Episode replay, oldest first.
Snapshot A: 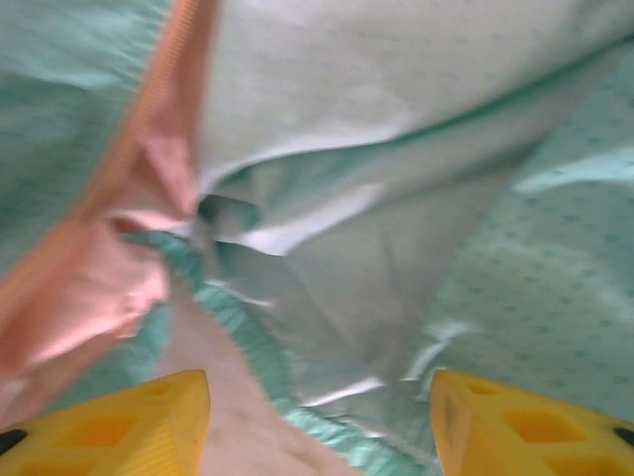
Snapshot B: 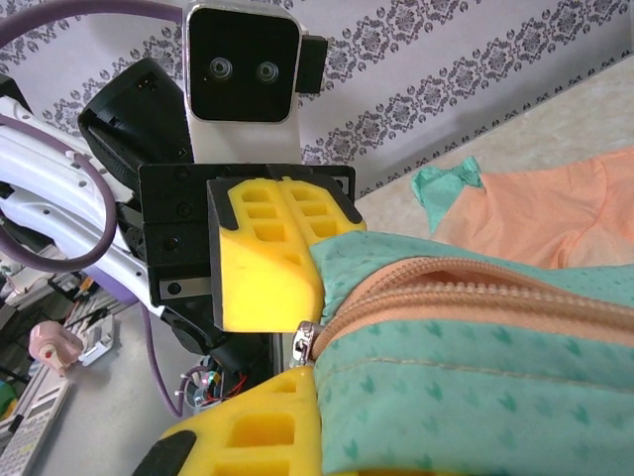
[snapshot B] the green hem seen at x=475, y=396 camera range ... 5.2 cm.
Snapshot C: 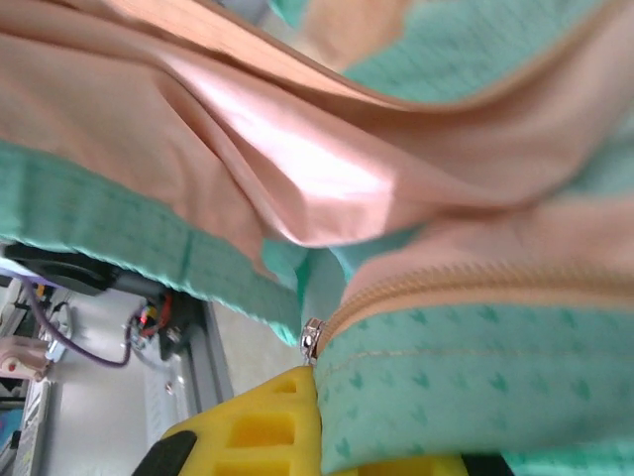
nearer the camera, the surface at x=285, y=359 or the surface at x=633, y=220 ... The surface at x=633, y=220.
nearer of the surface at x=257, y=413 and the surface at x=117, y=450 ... The surface at x=257, y=413.
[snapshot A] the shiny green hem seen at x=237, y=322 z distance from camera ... 19.8 cm.
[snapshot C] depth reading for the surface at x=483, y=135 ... 16.8 cm.
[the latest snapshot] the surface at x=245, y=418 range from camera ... 7.0 cm.
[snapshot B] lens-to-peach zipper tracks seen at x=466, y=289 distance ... 6.2 cm.
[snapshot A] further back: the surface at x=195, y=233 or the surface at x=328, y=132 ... The surface at x=195, y=233.
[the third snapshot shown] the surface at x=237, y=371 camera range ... 31.3 cm.
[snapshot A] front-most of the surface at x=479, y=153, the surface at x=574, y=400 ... The surface at x=574, y=400.
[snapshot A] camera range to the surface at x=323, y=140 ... 12.4 cm.
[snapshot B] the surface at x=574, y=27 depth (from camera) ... 64.0 cm.
